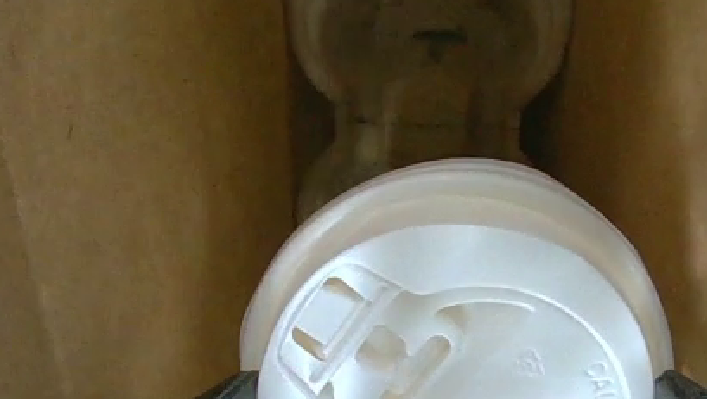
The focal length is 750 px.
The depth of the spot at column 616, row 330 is 5.2 in.
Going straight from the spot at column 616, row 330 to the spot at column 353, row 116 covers 5.7 in.
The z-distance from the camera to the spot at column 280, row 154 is 9.7 in.
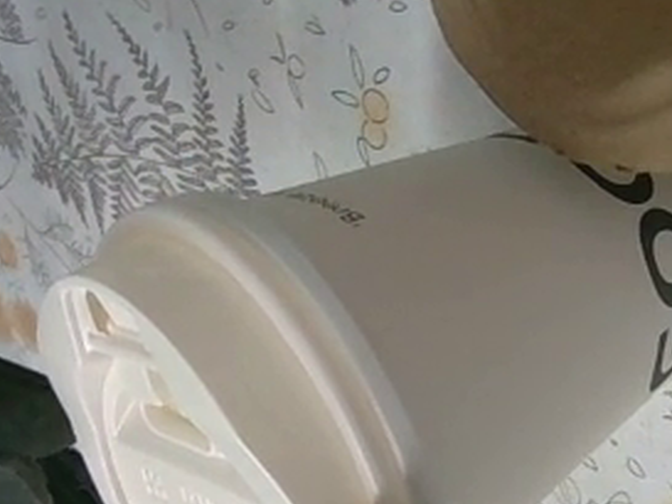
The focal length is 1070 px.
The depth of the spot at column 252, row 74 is 12.8 in.
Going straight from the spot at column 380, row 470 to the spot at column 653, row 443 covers 5.3 in.
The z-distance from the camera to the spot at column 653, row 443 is 10.0 in.
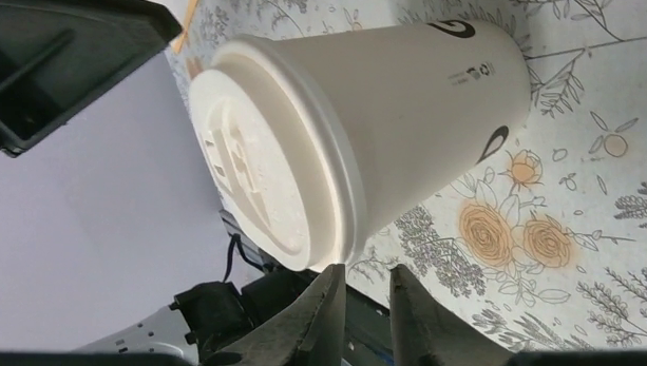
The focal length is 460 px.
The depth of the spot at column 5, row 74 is 8.0 in.
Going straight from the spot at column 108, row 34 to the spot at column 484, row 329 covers 10.3 in.
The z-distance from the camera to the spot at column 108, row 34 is 7.6 in.
